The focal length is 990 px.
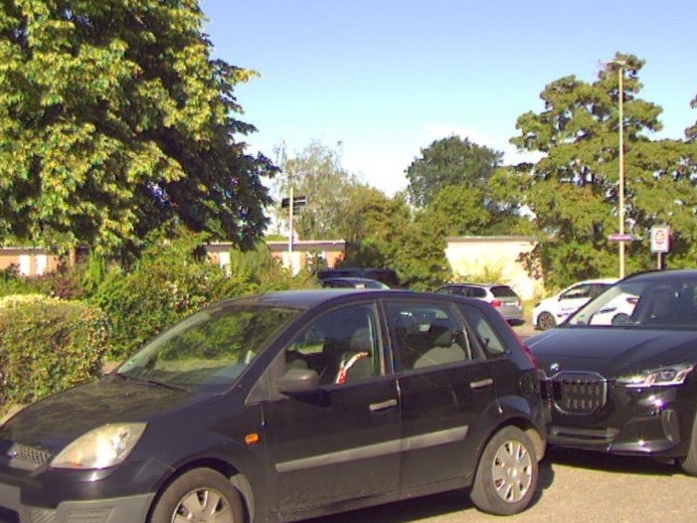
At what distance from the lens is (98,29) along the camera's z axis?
15.9 meters

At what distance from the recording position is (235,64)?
18417 mm

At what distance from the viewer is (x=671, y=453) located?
326 inches

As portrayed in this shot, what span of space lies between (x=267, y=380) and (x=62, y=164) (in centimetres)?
988

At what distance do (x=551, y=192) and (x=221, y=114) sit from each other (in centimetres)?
1981

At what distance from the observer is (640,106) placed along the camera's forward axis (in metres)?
38.7

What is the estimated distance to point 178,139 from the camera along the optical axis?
18159 mm

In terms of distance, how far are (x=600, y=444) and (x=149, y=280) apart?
8699mm

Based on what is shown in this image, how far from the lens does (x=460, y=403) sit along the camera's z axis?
252 inches

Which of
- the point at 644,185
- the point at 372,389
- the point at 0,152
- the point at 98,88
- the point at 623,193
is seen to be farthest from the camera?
the point at 623,193

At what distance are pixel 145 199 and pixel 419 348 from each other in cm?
1254

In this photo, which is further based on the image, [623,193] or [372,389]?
[623,193]

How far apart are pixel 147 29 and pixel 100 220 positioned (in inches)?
143

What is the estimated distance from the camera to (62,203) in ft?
47.8

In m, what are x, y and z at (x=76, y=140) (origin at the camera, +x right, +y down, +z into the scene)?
(-4.28, -1.84, 15.08)

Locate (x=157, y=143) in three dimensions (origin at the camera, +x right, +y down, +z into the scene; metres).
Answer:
(-3.16, -1.87, 16.00)

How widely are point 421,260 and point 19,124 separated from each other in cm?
2855

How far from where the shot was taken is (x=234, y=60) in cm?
1843

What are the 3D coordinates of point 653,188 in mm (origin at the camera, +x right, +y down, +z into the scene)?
(10195, -2412, 36562)

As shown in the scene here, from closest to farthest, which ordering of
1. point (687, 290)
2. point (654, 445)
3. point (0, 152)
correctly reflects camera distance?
point (654, 445)
point (687, 290)
point (0, 152)

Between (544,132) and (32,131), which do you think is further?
(544,132)

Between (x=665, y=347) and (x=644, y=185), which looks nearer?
(x=665, y=347)

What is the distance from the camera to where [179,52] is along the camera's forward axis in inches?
673
